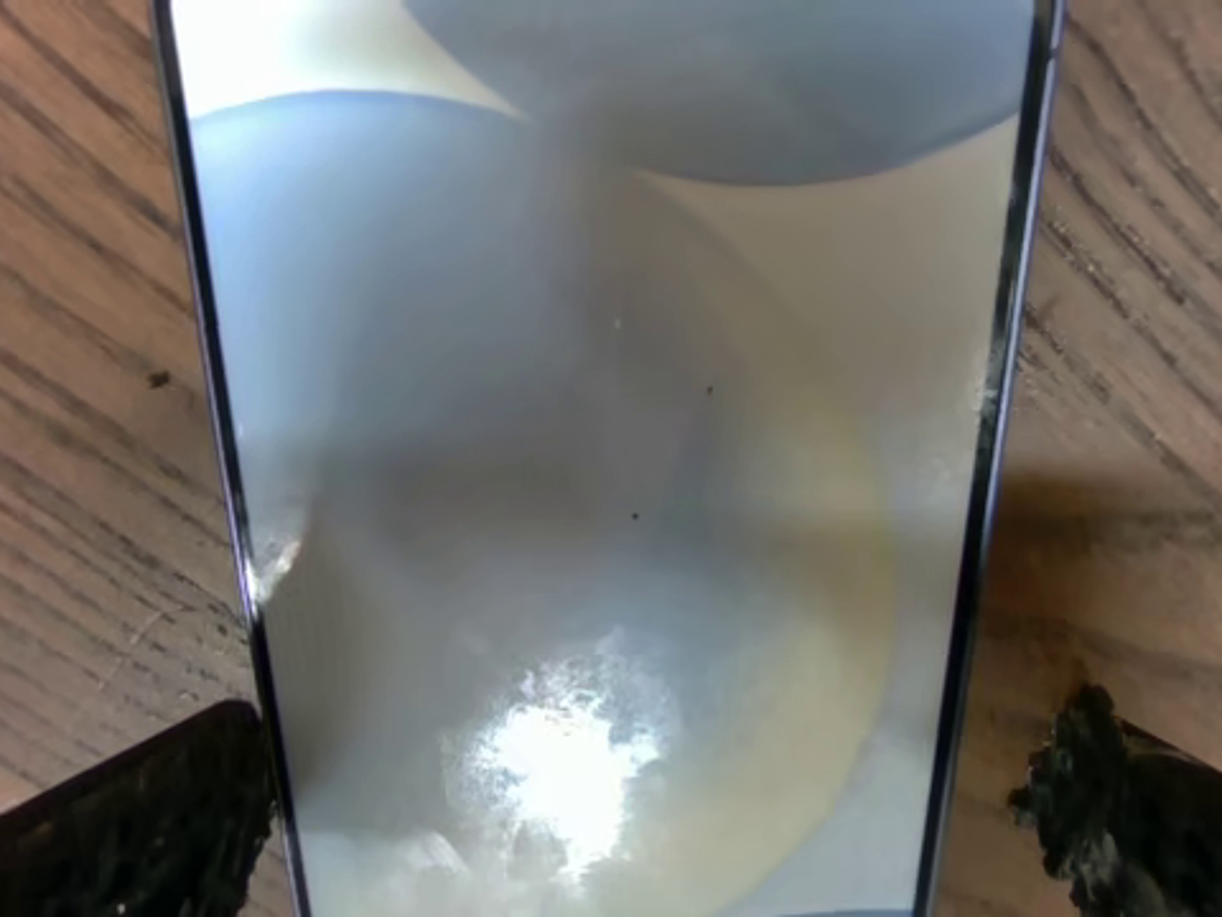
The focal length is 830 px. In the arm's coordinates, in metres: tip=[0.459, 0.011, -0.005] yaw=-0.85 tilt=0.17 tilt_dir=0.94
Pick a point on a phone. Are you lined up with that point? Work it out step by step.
Phone: at (607, 233)
Going straight down, the gripper lands at: (666, 752)
Error right in the image ≈ -0.005 m
Error up in the image ≈ 0.058 m
Image right, in the arm's axes = (cos(yaw), sin(yaw)) = (cos(-0.85), sin(-0.85)) = (0.660, -0.751)
Image up, in the arm's axes = (-sin(yaw), cos(yaw)) = (0.751, 0.660)
Move = error right · image right + error up · image up = -0.005 · (0.660, -0.751) + 0.058 · (0.751, 0.660) = (0.040, 0.042) m
Target = tip + move = (0.459, 0.011) + (0.040, 0.042) = (0.499, 0.053) m
Distance to move = √(0.040² + 0.042²) = 0.058 m
Lined up (within 0.02 m)? 0.058 ≥ 0.02, so no
